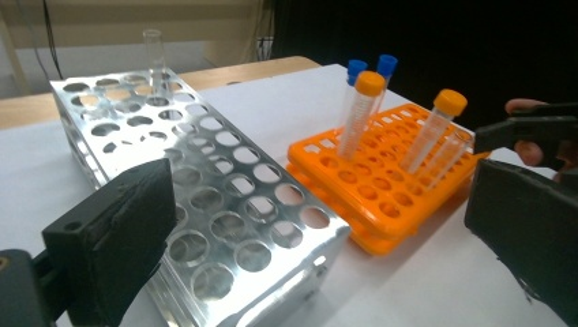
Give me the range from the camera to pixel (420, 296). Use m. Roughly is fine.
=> 0.24 m
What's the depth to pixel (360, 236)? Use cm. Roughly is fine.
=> 24 cm
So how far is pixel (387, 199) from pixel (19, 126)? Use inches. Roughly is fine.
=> 16 in
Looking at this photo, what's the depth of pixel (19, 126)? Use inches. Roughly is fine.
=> 13 in
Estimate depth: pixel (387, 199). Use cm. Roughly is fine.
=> 25 cm
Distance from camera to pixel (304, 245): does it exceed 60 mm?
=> Yep
